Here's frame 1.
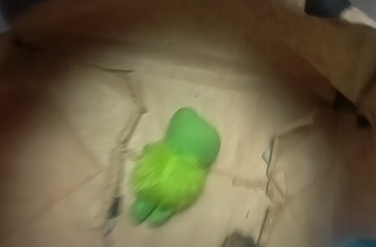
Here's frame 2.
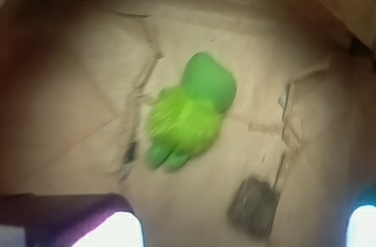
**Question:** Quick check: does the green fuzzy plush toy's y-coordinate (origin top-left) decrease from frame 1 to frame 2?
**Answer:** Yes.

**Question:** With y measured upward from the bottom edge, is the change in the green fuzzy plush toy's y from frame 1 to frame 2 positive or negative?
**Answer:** Positive.

